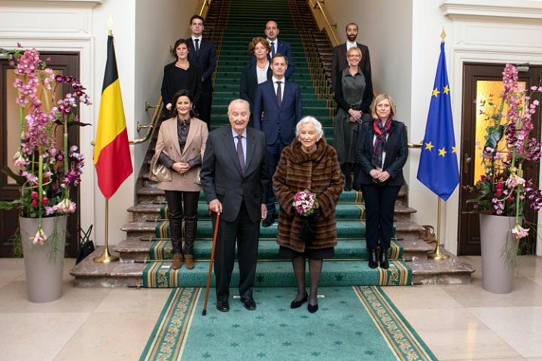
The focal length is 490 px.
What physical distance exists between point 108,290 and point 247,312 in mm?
1488

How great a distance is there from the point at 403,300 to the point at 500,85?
3.41 meters

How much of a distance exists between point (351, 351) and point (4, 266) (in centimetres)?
427

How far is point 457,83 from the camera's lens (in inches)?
244

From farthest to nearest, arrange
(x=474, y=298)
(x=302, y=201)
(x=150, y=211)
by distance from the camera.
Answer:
(x=150, y=211) > (x=474, y=298) > (x=302, y=201)

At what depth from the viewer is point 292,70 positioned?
5762mm

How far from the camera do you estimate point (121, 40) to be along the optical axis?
19.5ft

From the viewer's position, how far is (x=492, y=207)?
500 centimetres

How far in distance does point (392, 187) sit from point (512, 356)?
1.87 metres

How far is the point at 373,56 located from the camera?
7.75 m

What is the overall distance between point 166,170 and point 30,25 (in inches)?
111

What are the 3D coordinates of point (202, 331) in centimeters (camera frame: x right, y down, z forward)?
(-53, 116, 379)

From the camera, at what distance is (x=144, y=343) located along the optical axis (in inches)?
142

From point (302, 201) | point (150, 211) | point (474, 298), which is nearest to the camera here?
point (302, 201)

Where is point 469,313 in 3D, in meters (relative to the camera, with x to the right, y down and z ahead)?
(1.71, 1.15, 4.25)

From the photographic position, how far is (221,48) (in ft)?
33.1

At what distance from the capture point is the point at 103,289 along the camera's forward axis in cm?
481

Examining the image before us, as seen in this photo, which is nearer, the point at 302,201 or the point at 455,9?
the point at 302,201

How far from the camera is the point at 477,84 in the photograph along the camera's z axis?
6285 mm

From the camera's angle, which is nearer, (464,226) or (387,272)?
(387,272)

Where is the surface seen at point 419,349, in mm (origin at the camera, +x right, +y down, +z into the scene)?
(1063, 1208, 3521)

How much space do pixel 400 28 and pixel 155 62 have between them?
3.41 m
